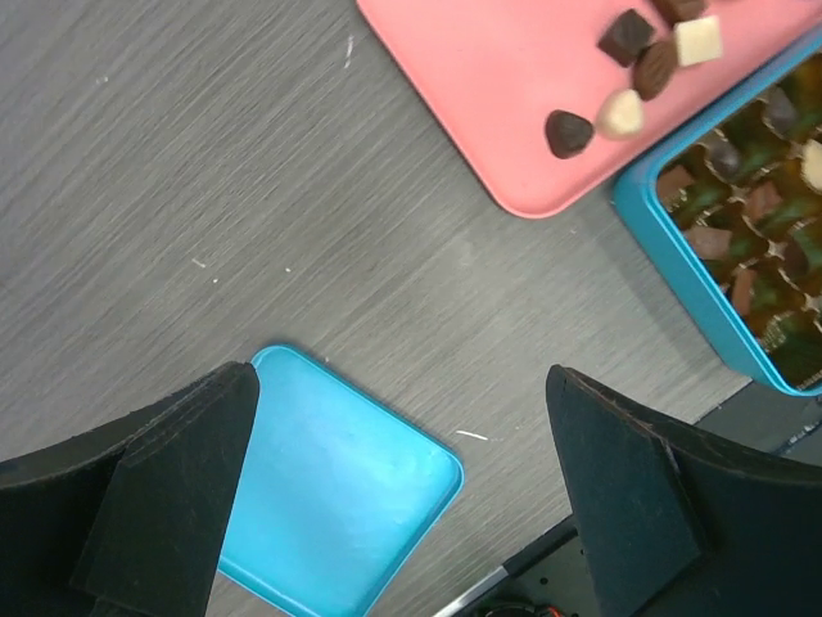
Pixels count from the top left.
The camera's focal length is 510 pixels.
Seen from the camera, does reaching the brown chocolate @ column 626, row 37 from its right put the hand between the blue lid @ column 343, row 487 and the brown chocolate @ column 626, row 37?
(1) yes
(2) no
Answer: 2
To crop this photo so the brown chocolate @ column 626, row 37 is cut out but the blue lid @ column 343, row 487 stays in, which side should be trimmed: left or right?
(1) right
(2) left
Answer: 1
